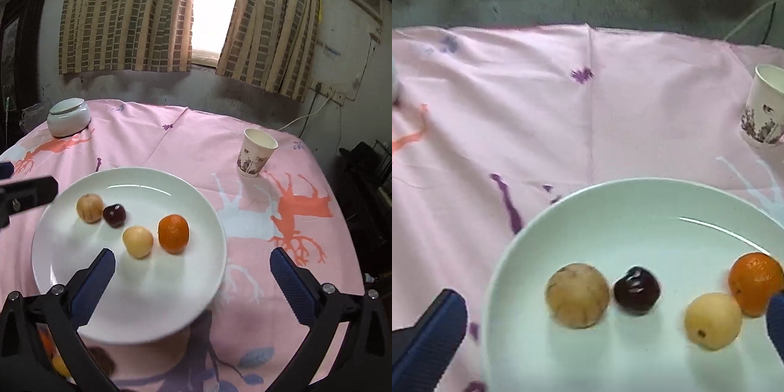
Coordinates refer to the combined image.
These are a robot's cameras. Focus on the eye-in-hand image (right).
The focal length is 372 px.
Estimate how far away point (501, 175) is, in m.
0.327
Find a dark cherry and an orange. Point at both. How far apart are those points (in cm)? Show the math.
Dark cherry: pixel (637, 290), depth ≈ 23.8 cm
Orange: pixel (757, 284), depth ≈ 23.4 cm
Difference across the image ≈ 8.3 cm
Depth difference = 23.8 − 23.4 = 0.4 cm
Straight-line distance = √(difference across the image² + depth difference²) = √(8.3² + 0.4²) = 8.3 cm
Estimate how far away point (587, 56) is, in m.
0.500
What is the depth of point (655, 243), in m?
0.293
